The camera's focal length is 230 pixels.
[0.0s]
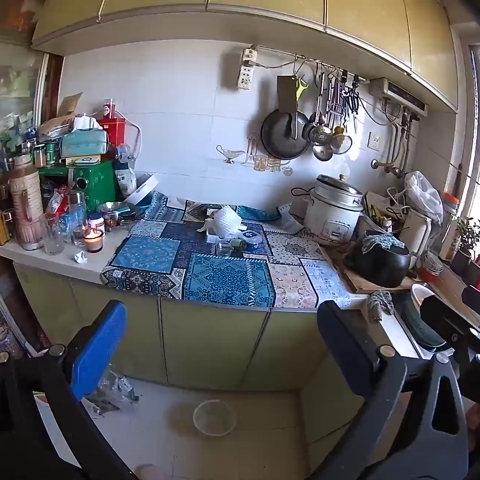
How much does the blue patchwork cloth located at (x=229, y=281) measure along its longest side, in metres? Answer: 0.243 m.
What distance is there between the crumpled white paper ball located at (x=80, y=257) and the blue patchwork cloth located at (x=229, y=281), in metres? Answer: 0.440 m.
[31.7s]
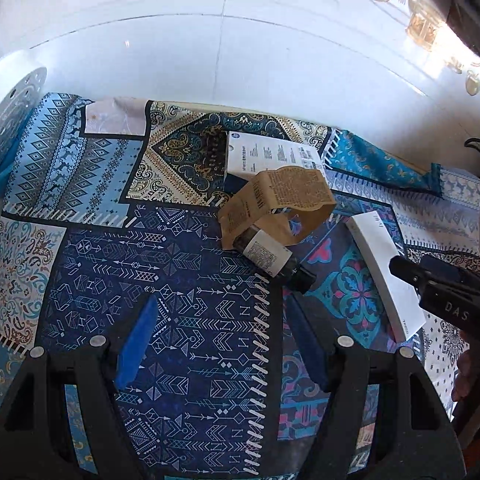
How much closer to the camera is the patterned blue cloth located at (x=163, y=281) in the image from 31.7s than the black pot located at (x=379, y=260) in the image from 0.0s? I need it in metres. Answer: 0.418 m.
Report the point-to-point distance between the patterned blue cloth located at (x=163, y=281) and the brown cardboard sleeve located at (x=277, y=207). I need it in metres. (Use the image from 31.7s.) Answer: 0.116 m.
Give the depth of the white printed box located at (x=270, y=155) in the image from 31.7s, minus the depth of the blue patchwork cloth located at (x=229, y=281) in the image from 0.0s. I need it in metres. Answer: -0.374 m.
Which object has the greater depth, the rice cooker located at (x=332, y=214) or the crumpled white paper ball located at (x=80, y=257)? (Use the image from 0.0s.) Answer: The rice cooker.
